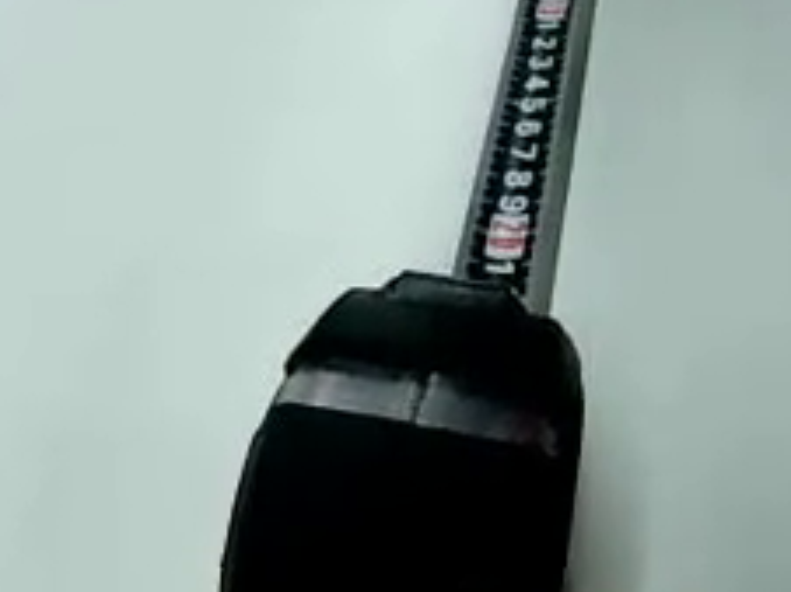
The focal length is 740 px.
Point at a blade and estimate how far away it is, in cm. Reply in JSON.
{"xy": [533, 64], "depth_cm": 23.2}
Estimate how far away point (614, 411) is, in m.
0.177
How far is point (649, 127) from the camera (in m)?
0.227
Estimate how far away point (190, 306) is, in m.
0.199
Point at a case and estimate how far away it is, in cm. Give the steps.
Location: (404, 516)
Edge pixels: (237, 501), (566, 567)
Apparent span = sqrt((566 - 237)^2 + (567 - 501)^2) = 336 px
Actual span ≈ 3.9 cm
Depth = focal length * actual span / apparent span = 740 * 3.9 / 336 = 8.6 cm
